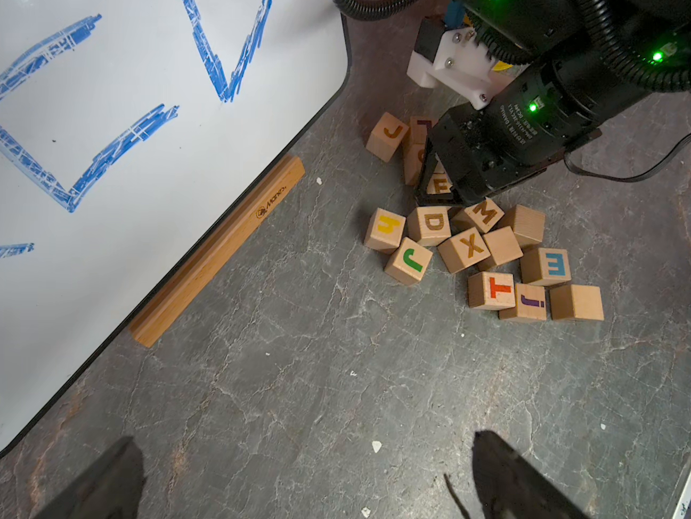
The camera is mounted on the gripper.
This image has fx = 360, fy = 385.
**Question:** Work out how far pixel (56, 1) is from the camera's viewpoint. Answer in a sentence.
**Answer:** Along the camera's viewing axis, pixel (56, 1) is 14.8 centimeters out.

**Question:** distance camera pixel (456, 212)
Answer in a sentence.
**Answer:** Measured from the camera, pixel (456, 212) is 39.3 centimeters away.

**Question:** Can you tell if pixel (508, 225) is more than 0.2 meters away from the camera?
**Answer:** yes

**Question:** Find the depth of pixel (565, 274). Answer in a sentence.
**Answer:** The camera is separated from pixel (565, 274) by 36.5 centimeters.

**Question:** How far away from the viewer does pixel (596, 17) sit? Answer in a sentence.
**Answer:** Measured from the camera, pixel (596, 17) is 18.4 centimeters away.

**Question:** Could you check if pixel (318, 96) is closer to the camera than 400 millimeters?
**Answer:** yes

